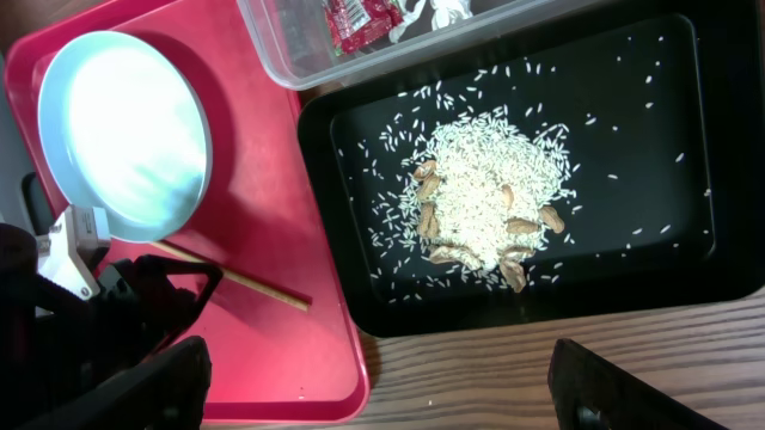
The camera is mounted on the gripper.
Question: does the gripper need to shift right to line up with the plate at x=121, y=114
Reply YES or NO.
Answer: NO

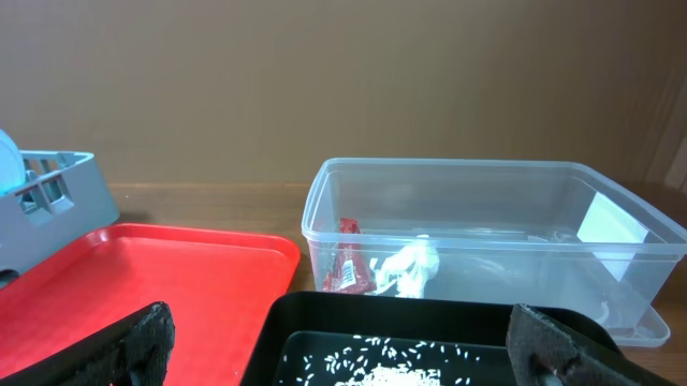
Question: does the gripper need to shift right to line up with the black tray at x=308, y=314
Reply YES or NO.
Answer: NO

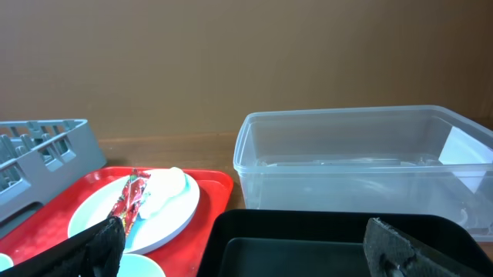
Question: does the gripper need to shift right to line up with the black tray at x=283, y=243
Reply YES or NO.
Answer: YES

